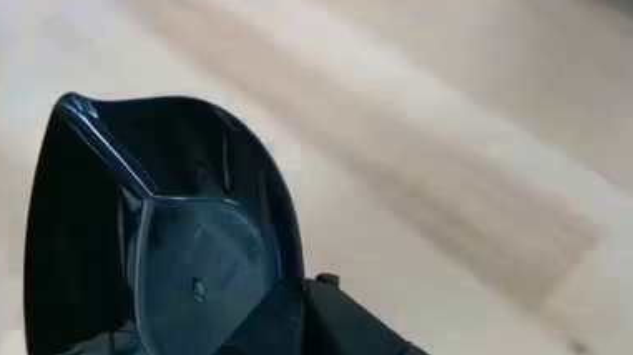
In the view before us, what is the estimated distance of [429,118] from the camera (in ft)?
0.594

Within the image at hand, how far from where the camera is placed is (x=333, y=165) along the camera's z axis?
19.0cm

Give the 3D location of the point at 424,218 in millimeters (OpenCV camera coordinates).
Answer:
(34, 13, 178)

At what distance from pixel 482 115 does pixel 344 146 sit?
0.147 ft

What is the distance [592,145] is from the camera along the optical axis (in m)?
0.165

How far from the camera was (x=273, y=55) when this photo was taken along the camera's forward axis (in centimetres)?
20.2

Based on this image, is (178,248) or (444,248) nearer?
(178,248)

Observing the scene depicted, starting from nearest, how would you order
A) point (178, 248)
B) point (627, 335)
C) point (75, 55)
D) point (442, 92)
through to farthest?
point (178, 248) < point (627, 335) < point (442, 92) < point (75, 55)

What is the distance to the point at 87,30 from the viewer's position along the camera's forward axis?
235mm

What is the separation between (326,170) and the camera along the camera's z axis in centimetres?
19.0

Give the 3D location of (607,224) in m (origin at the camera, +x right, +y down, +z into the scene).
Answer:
(0.081, 0.014, 0.161)

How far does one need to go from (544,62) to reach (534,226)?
4.9 cm

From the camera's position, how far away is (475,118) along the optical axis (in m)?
0.176

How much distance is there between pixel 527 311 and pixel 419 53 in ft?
0.287

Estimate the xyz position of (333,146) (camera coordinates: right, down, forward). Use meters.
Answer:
(0.005, -0.010, 0.191)

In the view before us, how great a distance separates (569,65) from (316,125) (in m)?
0.079

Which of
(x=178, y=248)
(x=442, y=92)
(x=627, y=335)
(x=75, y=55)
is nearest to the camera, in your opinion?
(x=178, y=248)

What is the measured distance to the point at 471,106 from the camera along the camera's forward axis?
0.581 ft

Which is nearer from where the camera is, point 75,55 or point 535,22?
point 535,22

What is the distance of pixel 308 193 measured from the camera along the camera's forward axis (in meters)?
0.192

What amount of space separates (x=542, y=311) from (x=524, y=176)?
0.040 m

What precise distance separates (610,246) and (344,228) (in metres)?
0.077

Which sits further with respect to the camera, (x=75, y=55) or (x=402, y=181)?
(x=75, y=55)
